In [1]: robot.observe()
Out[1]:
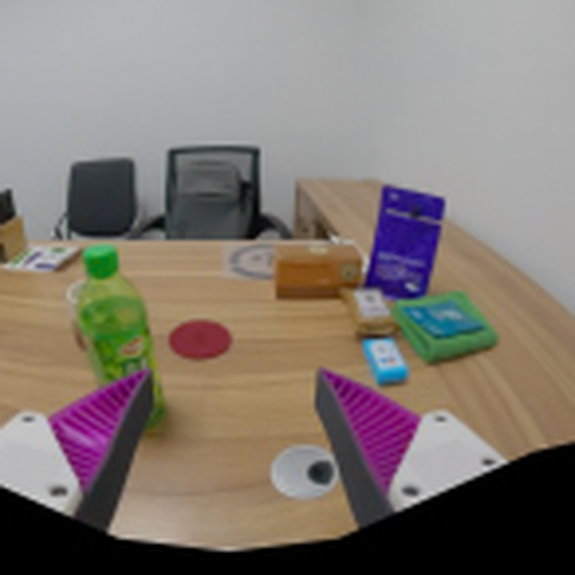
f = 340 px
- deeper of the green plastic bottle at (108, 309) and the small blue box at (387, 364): The small blue box.
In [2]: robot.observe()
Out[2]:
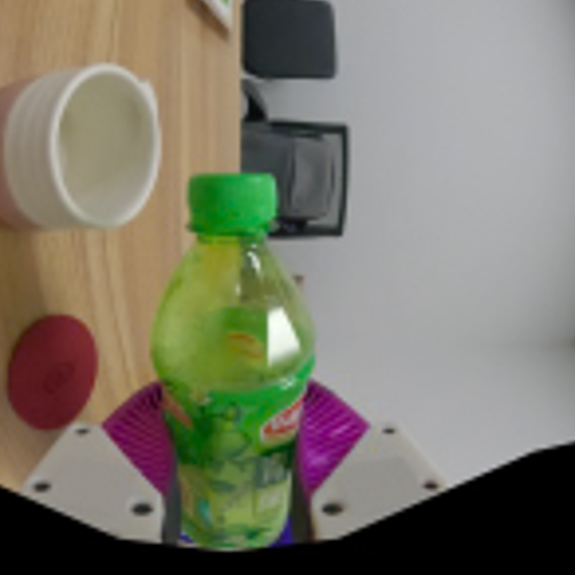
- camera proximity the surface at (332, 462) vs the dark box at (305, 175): The surface at (332, 462).
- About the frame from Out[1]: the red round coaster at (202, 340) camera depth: 19 in.
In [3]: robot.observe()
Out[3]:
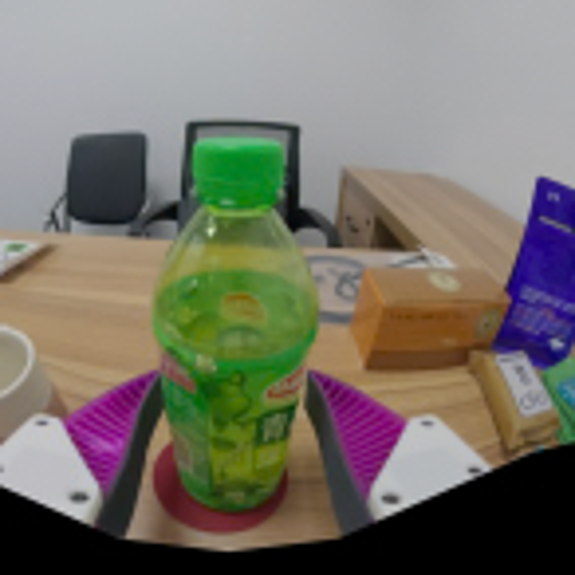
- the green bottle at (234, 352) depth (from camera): 4 in.
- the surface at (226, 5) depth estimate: 44 in.
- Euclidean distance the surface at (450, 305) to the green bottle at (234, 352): 10 in.
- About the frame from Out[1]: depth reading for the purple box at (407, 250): 23 in.
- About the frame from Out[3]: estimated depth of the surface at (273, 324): 4 in.
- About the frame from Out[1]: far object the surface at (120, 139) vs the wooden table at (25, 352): The surface at (120, 139).
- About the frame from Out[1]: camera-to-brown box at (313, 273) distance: 23 in.
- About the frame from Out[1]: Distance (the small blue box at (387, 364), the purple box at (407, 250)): 9 in.
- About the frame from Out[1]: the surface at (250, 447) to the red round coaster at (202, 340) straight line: 8 in.
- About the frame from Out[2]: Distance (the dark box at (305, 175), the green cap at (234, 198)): 40 in.
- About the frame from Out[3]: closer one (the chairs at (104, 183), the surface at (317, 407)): The surface at (317, 407).
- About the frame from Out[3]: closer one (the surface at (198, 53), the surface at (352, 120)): The surface at (198, 53).
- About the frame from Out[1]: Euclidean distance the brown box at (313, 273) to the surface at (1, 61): 85 in.
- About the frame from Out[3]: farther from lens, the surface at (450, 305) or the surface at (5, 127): The surface at (5, 127).
